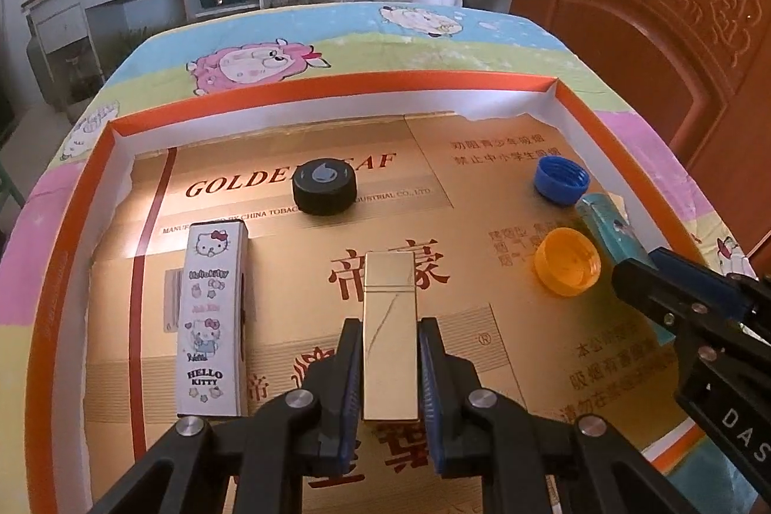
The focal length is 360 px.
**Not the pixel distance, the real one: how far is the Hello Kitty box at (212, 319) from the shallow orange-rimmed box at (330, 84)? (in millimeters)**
About 141 millimeters

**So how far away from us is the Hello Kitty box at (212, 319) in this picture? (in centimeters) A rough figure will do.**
About 11 centimeters

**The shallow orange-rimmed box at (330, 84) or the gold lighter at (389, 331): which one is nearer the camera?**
The gold lighter

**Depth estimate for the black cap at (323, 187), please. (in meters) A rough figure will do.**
About 0.15 meters

